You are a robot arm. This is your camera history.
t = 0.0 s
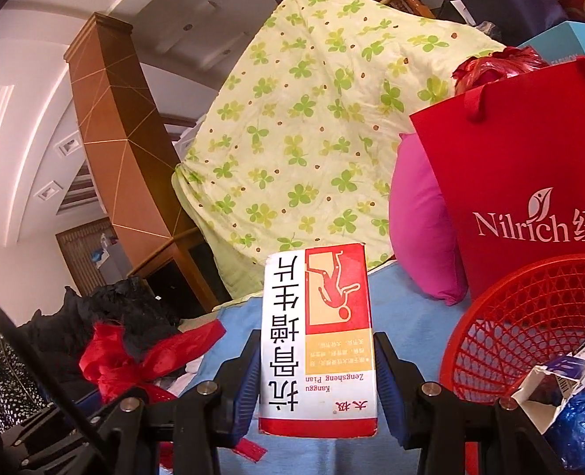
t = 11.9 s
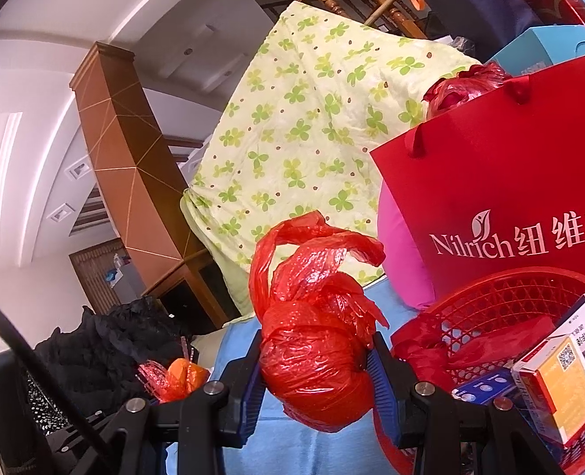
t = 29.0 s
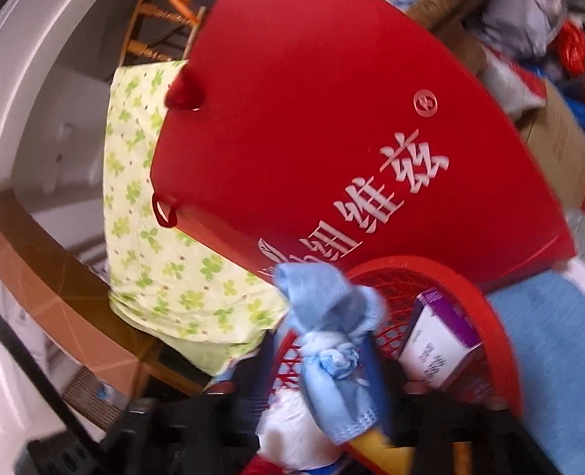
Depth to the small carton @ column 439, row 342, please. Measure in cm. 12.0 cm
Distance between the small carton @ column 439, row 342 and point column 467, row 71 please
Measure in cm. 15.7 cm
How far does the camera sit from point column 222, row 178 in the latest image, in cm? 18.7 cm
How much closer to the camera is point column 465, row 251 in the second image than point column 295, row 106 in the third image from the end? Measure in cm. 80.2 cm
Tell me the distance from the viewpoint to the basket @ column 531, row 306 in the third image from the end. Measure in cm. 19.0 cm
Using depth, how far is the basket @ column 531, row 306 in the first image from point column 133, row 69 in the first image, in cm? 209.6 cm
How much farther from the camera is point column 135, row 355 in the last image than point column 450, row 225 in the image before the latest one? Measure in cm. 80.7 cm
